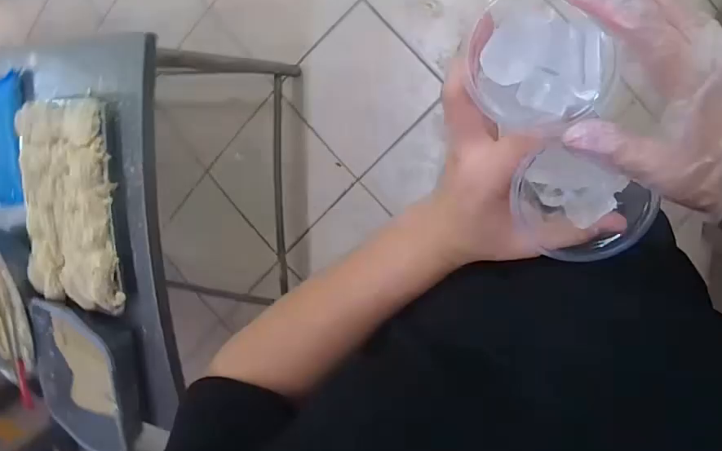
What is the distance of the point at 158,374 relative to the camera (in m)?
0.926

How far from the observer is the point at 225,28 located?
5.311 ft

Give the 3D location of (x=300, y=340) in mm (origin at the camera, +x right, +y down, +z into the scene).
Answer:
(-51, 92, 393)

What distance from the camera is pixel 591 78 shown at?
0.826ft

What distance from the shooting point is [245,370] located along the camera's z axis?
1.315ft

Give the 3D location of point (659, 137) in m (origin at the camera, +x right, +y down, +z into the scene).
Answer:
(0.151, -0.043, 0.220)

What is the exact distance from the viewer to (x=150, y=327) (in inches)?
35.85

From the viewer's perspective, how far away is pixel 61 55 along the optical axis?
1934 mm

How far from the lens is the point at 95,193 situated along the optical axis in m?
0.811

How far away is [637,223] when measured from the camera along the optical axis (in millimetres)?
274

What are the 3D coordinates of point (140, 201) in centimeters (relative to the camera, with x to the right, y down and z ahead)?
(-41.0, -2.9, 86.1)

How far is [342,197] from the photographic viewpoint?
1.658 metres
